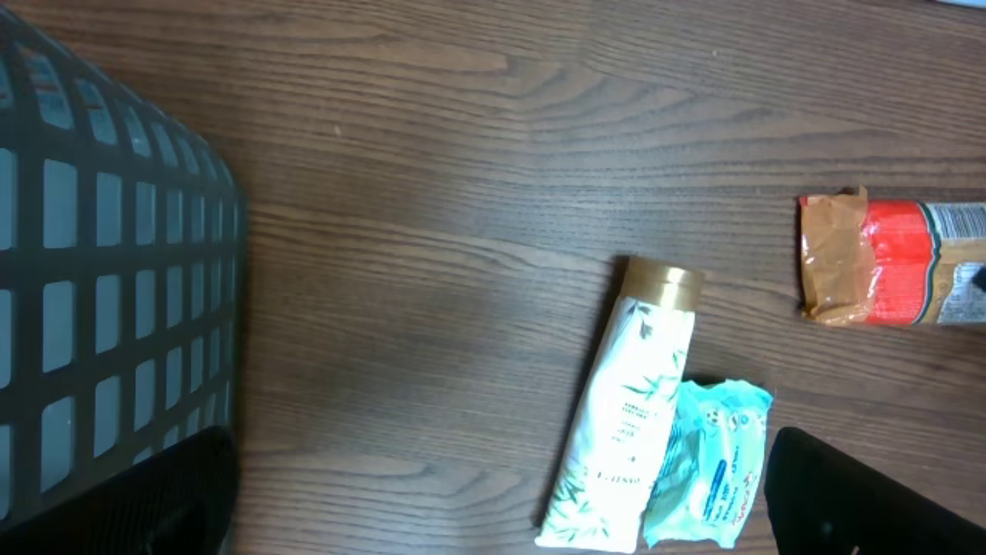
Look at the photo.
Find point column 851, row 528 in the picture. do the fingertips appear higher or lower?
Higher

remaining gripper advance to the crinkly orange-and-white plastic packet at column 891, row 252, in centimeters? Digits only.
23.4

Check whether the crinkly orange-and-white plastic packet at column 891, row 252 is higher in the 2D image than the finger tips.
Yes

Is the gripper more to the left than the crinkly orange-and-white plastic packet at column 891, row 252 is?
Yes

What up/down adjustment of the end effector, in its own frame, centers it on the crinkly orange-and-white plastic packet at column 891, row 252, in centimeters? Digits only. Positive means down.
5.7

